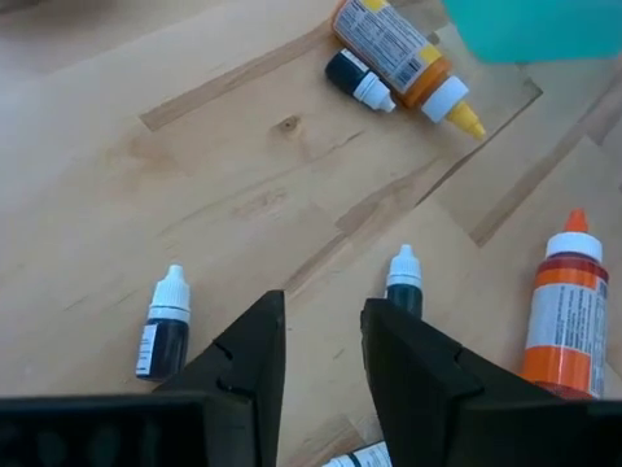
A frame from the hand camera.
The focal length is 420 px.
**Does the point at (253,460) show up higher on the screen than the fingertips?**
Nope.

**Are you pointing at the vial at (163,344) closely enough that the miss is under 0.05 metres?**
Nope.

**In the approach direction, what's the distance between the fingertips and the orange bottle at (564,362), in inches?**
2.9 inches.

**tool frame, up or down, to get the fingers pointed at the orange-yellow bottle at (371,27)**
Up.

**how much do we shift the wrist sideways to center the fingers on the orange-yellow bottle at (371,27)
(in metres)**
Right: 0.039 metres.

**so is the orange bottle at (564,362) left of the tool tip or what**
Nope.

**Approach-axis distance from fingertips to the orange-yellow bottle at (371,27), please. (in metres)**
0.185 metres.

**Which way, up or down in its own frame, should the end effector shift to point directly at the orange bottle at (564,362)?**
Down.

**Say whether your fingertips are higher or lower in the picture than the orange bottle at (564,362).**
Higher.

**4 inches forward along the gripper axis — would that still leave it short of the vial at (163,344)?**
Nope.

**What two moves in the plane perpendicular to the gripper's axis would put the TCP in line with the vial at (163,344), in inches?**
Left: 2.4 inches; down: 1.7 inches.

